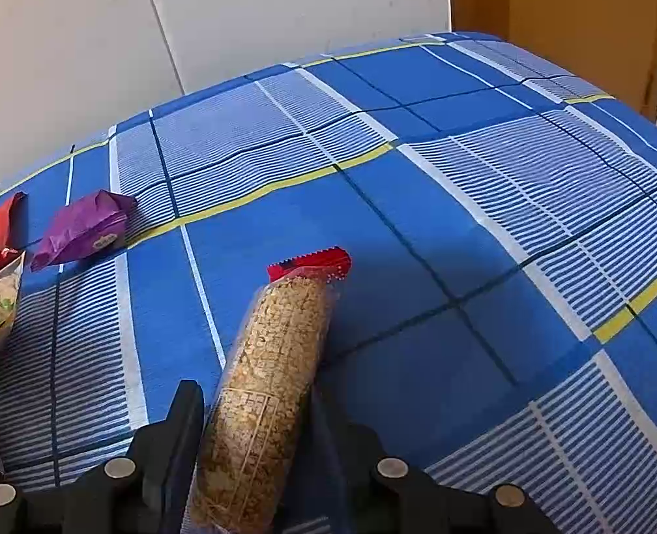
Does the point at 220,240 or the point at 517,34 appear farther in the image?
the point at 517,34

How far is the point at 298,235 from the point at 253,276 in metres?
0.032

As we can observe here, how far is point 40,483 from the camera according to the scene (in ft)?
0.365

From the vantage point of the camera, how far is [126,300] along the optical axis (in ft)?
0.571

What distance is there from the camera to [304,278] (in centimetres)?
13.7

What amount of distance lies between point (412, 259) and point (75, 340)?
0.161m

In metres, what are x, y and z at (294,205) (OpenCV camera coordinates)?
(-0.018, -0.032, 0.209)

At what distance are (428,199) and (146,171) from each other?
0.601 ft

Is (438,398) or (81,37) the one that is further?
(81,37)

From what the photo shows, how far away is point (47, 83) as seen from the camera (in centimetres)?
28.9

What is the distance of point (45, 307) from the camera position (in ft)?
0.576

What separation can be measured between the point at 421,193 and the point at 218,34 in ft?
0.944

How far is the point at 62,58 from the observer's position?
282 mm

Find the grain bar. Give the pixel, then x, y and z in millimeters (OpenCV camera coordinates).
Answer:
(264,403), at (-17, 39, 108)

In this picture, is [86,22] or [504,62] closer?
[86,22]

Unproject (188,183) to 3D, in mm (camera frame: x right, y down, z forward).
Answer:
(-85, -52, 233)

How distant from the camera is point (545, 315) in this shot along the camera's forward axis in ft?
0.489

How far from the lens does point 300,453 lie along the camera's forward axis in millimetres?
123

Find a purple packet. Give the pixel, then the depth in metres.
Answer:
(85, 227), 0.171 metres
